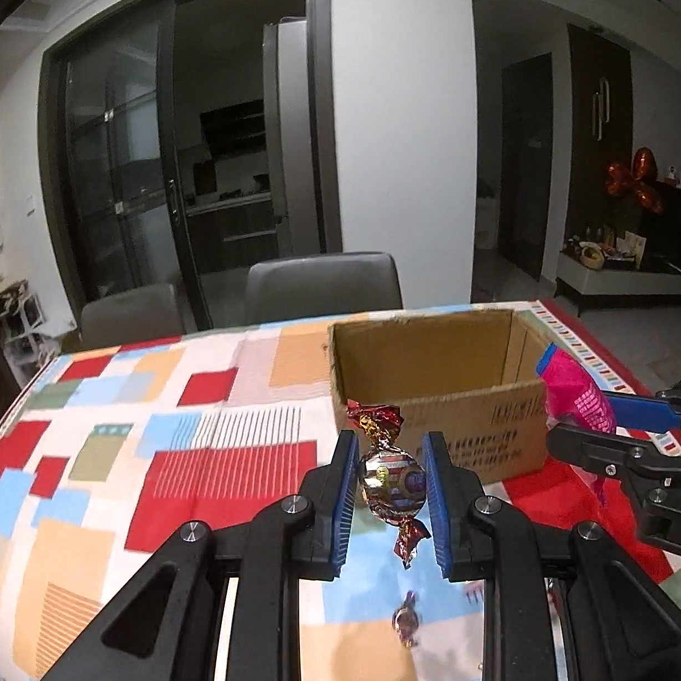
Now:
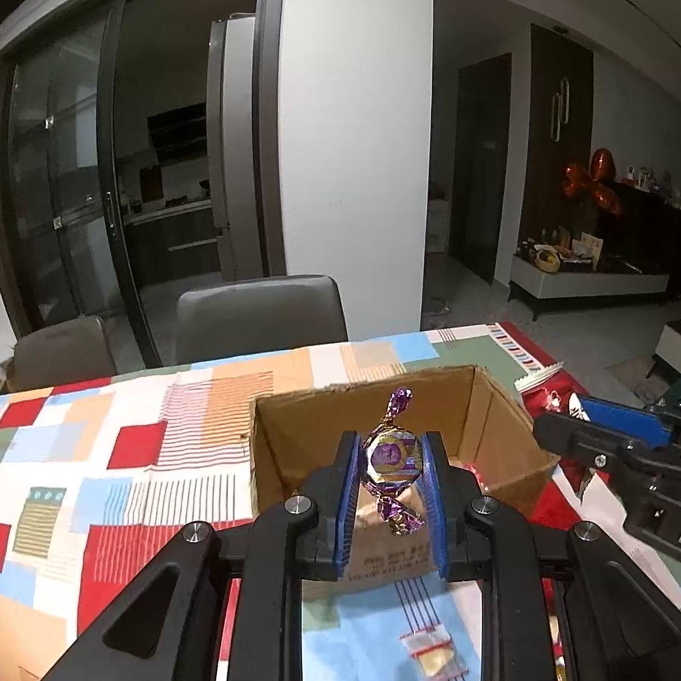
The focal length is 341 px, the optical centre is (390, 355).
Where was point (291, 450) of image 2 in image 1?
[357, 375]
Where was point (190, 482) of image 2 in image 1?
[258, 414]
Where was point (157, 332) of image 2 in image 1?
[213, 315]
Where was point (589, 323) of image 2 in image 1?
[632, 321]
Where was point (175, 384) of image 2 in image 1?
[245, 340]
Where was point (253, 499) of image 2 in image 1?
[333, 383]
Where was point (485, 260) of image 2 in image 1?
[533, 257]
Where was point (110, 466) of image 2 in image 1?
[180, 404]
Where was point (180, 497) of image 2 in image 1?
[247, 426]
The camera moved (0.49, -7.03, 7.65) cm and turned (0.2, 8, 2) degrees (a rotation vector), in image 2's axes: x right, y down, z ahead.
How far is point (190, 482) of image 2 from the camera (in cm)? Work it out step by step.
In image 1: (258, 414)
Lens distortion: too large to triangulate
Depth ≈ 37.1 cm
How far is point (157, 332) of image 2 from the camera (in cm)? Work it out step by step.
In image 1: (213, 315)
Lens distortion: too large to triangulate
Depth ≈ 211.2 cm
